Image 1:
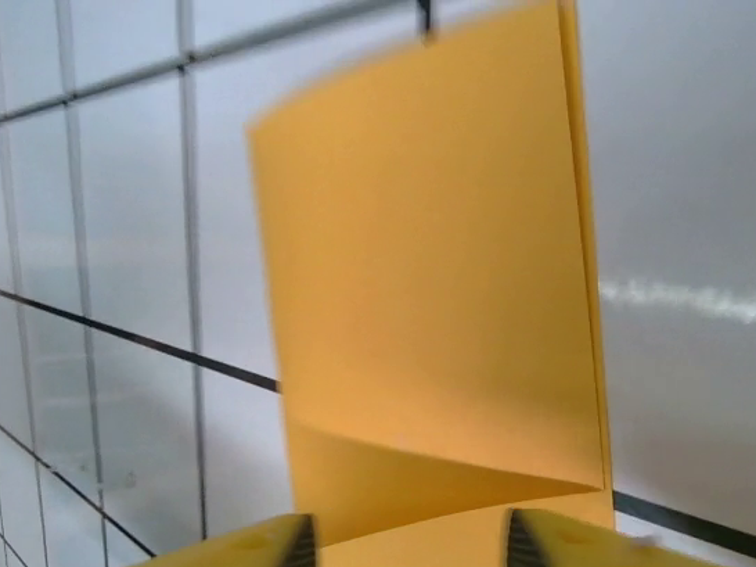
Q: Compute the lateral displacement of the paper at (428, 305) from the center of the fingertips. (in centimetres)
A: right by 0.4
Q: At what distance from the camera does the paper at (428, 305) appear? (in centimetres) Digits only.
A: 12.7
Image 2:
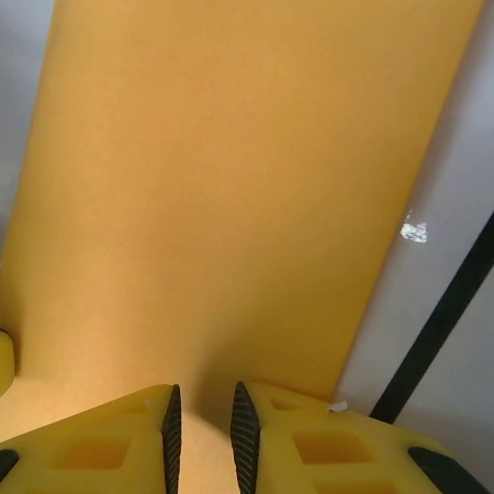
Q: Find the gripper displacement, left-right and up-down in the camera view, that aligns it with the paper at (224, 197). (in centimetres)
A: right by 0.2, then up by 4.2
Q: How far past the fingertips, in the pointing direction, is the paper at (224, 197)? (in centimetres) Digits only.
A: 1.4
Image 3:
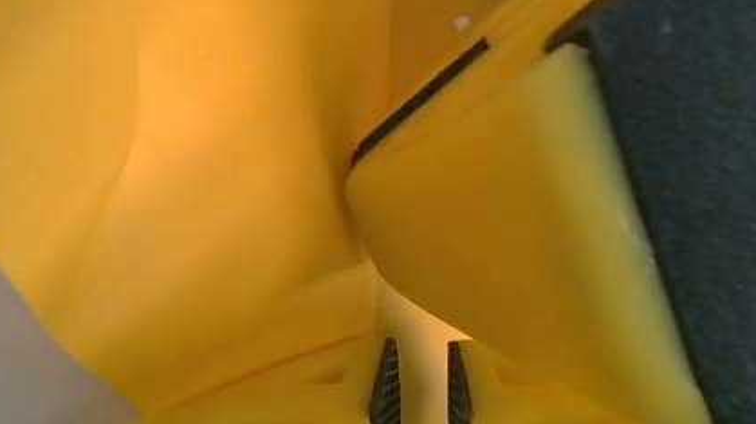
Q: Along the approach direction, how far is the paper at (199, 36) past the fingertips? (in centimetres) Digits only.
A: 1.5
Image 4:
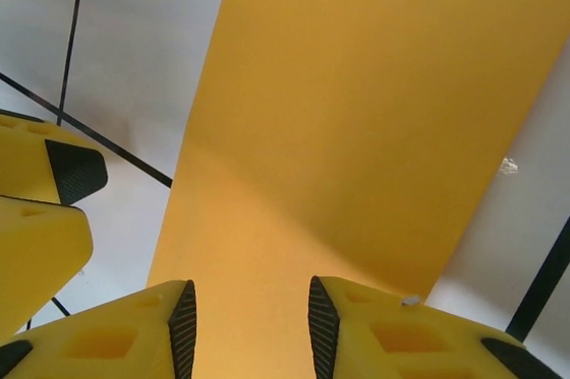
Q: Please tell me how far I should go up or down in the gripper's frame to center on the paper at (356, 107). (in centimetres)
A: up by 3.4
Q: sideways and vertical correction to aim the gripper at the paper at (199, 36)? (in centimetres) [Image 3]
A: left by 2.8, then up by 4.1
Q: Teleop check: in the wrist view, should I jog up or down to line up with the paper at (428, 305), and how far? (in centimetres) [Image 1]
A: up by 2.2
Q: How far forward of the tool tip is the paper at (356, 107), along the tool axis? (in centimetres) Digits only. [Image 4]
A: 3.8
